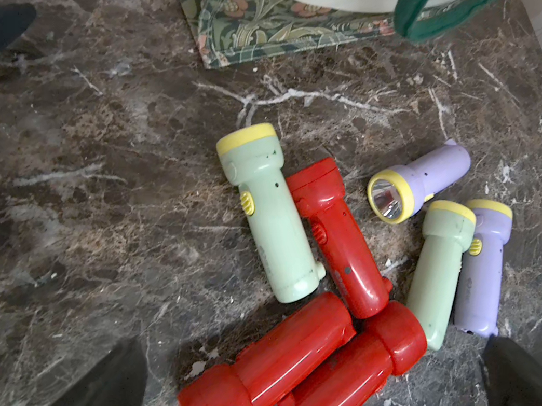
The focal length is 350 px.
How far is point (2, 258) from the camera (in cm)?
20.2
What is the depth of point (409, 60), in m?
0.410
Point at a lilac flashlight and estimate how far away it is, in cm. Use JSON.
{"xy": [403, 186], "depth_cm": 29.7}
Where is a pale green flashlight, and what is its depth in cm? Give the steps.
Pixel: (251, 154)
Edge pixels: (241, 129), (301, 297)
Span in pixels = √((301 − 241)² + (297 − 129)²) = 178 px
Real span ≈ 11.8 cm
Depth = focal length × real span / span in pixels = 350 × 11.8 / 178 = 23.2 cm
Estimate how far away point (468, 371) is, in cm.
33.6
